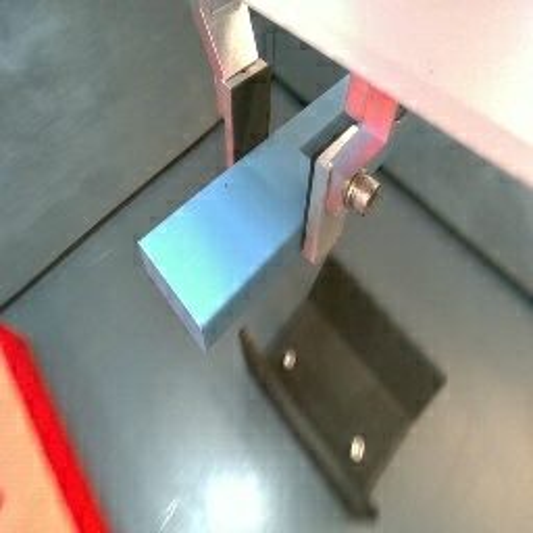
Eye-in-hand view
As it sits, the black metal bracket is 0.07 m tall.
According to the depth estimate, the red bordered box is 0.22 m from the camera.
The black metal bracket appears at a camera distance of 0.28 m.
